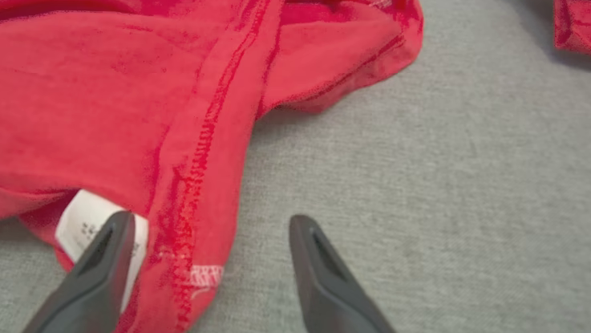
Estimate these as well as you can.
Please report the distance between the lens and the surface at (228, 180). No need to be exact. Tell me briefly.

Maybe 13 centimetres.

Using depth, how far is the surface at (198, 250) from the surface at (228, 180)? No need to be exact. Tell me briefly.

Roughly 3 centimetres.

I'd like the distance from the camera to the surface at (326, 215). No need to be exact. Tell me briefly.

15 centimetres.

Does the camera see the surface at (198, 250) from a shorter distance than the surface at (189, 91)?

yes

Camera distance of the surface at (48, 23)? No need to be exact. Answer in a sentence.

That's 14 centimetres.

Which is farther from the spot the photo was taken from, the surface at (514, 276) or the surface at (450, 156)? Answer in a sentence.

I'd go with the surface at (450, 156).

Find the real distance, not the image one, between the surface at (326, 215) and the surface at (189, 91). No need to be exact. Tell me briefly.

Best guess: 7 centimetres.

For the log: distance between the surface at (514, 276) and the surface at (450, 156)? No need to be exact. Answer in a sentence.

I'd say 5 centimetres.

